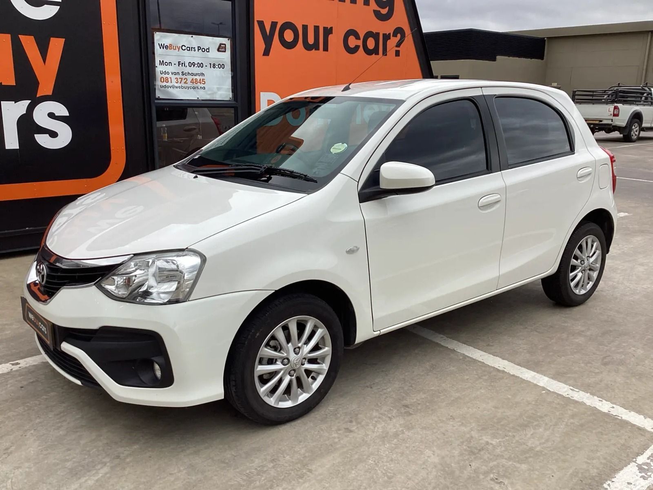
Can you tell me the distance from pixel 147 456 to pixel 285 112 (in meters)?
2.39

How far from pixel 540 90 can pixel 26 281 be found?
12.2 feet

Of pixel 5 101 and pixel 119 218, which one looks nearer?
pixel 119 218

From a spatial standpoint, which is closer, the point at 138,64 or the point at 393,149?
the point at 393,149

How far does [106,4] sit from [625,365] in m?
5.73

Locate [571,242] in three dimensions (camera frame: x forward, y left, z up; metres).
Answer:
(4.52, -1.89, 0.02)

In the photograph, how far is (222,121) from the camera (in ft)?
24.1

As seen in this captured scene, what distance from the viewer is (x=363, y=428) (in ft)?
10.1

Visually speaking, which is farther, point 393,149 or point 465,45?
point 465,45

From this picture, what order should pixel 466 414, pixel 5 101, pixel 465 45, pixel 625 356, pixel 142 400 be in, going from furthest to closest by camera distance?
pixel 465 45, pixel 5 101, pixel 625 356, pixel 466 414, pixel 142 400

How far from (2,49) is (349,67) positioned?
4385 millimetres

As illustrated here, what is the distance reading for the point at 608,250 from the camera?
197 inches

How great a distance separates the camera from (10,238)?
584 centimetres

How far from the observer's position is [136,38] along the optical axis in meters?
6.30

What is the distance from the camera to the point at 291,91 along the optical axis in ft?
25.1

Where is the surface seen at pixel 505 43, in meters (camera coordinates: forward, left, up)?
(31.53, -9.67, 10.83)

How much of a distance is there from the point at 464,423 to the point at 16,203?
4855mm

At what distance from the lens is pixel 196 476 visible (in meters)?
2.68

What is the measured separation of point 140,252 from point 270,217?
0.63 metres

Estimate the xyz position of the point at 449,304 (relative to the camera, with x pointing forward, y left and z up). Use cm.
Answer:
(371, -78, -38)

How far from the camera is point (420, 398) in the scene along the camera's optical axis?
3.39m

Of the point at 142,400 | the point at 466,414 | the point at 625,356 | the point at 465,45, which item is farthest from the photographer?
the point at 465,45

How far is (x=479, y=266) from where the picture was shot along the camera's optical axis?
12.6 feet
